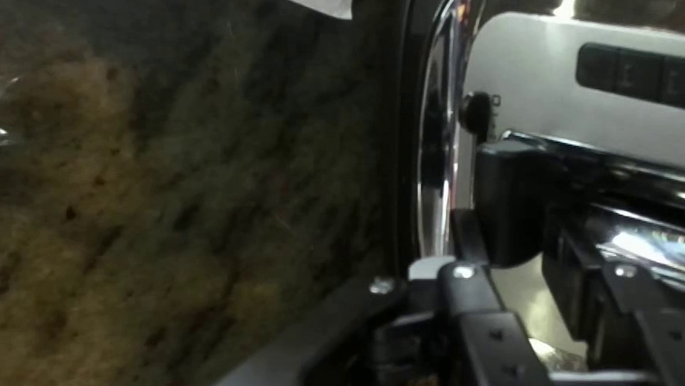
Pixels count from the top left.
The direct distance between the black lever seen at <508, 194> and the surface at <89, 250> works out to 12.6 cm.
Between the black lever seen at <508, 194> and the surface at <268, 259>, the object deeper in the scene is the surface at <268, 259>.
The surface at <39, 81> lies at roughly 16.3 cm from the camera.
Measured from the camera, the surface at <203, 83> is 18.8 cm away.
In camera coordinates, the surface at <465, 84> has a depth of 18.4 cm.
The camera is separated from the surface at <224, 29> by 18.6 cm.
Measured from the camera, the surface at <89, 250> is 18.2 cm away.
